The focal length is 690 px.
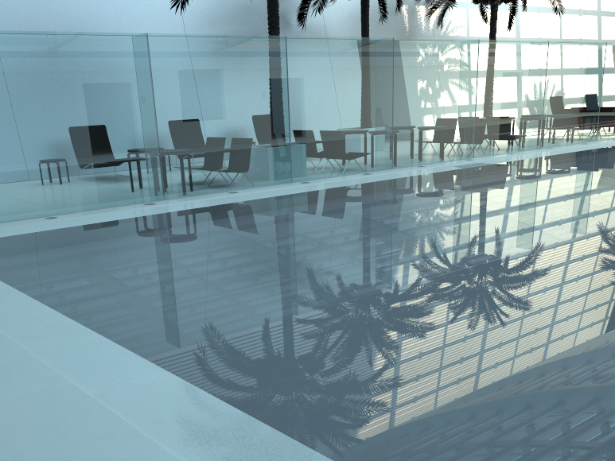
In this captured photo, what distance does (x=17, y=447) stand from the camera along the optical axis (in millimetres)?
3360

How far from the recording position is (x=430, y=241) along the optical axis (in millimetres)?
8249

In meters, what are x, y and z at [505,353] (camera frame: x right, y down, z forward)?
(1.32, 0.81, 4.56)

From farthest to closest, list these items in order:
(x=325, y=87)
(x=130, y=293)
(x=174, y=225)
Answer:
(x=325, y=87) → (x=174, y=225) → (x=130, y=293)

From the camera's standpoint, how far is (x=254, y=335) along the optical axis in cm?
511

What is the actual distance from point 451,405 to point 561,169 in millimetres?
12130

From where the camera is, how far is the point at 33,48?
10.7 meters

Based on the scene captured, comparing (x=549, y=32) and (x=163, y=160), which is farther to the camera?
(x=549, y=32)

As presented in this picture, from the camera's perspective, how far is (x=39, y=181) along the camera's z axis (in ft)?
35.7

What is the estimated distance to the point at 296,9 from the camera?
22237mm

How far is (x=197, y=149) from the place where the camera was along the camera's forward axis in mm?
12628

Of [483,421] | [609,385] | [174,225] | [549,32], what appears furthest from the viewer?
[549,32]

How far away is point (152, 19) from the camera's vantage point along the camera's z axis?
62.9 ft

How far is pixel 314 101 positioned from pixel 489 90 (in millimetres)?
5532

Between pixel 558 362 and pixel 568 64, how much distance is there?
16977 mm

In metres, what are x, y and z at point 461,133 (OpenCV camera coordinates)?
(3.63, -2.22, 17.20)

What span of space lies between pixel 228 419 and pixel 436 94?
45.3 ft

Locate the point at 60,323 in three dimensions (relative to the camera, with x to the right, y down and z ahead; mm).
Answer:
(-2005, 745, 5560)

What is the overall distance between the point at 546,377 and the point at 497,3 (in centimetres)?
2209

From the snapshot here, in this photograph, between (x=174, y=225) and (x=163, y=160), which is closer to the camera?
(x=174, y=225)

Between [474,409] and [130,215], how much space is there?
8.30m

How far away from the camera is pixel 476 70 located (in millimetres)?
17246

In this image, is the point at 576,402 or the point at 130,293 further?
the point at 130,293
